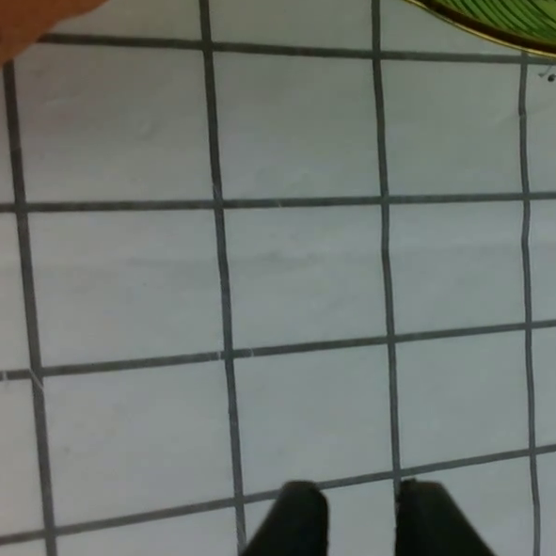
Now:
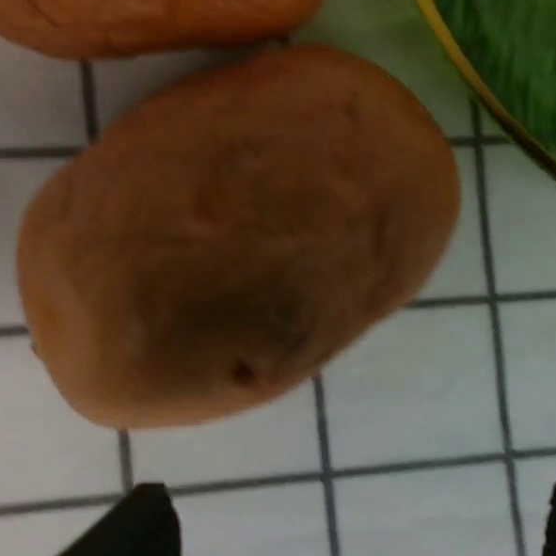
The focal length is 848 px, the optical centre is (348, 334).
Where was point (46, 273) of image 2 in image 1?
out of view
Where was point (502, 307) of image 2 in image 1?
[217, 55]
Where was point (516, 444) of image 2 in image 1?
[225, 193]
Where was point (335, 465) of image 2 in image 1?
[30, 198]
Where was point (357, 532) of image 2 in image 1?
[55, 269]
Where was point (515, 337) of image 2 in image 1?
[228, 86]
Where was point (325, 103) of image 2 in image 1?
out of view
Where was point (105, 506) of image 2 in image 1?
out of view
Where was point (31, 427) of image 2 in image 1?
out of view
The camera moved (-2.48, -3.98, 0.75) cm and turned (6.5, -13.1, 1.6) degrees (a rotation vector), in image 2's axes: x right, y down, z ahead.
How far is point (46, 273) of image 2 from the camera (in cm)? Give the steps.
In image 1: out of view, so can't triangulate
Depth by eye: about 15.9 cm
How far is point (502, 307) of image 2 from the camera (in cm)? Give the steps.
In image 1: (217, 55)
Lens distortion: small
Corrected for the turn = (217, 55) rotated by (-6.5, 13.1, -1.6) degrees = (407, 162)
Shift in y = 162 - 307 = -145 px
Pixels from centre = 162 - 334 = -172 px
Depth = (focal length * move down - pixels from centre * move ahead) / shift = (848 * (-3.98) - (-172) * 0.75) / (-145) = (-3375.04 - (-129)) / (-145) = -3246.04 / (-145) = 22.4 cm
